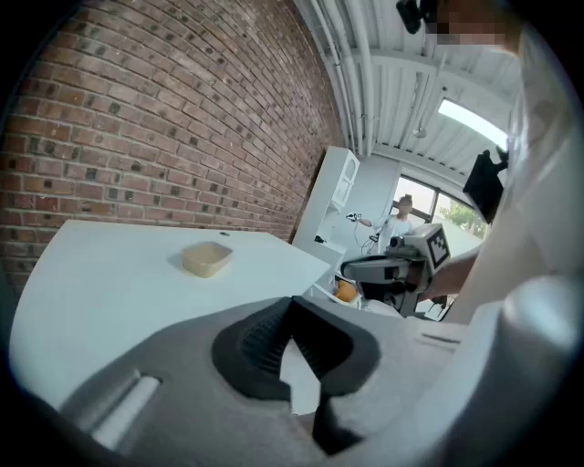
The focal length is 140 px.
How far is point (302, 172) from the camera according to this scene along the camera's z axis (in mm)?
1371

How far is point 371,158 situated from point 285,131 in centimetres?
250.8

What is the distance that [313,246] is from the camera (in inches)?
60.65

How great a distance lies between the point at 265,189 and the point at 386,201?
2.486m

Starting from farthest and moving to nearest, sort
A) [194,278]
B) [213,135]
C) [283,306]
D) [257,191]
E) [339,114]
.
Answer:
[339,114] > [257,191] > [213,135] > [194,278] > [283,306]

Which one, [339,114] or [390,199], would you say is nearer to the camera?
[339,114]

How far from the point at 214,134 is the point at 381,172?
301.1 cm

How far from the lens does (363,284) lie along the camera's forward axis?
228 mm

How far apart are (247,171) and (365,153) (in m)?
2.764

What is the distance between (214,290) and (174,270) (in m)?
0.131

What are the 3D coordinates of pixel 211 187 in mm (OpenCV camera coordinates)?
(-422, -234, 639)

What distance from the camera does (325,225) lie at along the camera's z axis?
76.36 inches

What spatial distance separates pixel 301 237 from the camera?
160.6 centimetres

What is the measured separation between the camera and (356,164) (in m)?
1.934

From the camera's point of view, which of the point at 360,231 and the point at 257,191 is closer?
the point at 257,191

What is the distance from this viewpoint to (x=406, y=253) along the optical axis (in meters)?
0.193

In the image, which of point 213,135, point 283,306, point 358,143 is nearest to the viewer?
point 283,306

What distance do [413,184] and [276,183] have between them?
10.266 ft

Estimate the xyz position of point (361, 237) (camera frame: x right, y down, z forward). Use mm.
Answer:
(1344, 105, 2502)

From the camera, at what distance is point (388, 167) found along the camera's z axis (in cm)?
236.7

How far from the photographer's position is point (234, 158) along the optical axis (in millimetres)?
682

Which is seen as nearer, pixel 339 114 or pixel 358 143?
pixel 339 114

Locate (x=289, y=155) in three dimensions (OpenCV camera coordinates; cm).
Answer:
(-2.2, -65.1, 107.9)
